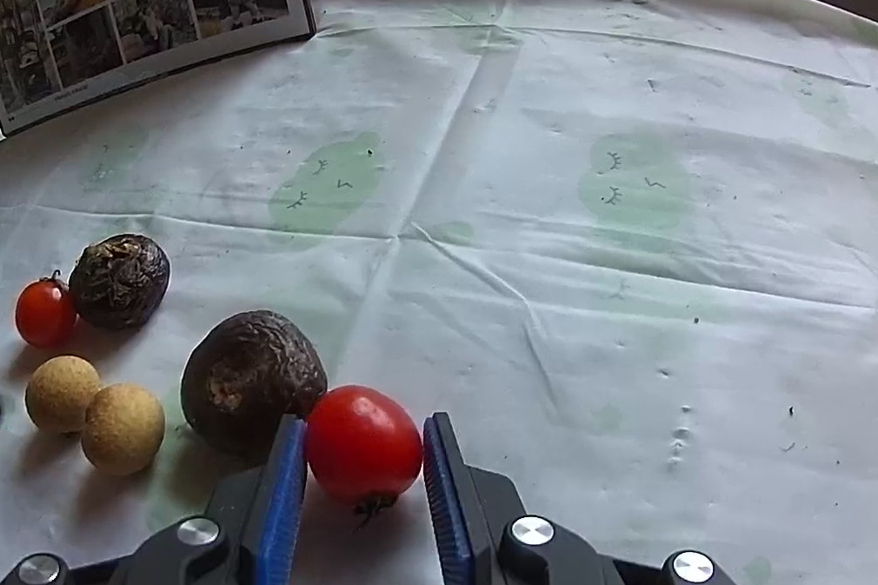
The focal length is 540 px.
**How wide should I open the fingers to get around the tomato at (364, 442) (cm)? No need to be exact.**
3 centimeters.

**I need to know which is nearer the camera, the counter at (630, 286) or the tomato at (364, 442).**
The tomato.

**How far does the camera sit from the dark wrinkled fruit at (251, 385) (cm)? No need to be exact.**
13 centimeters.

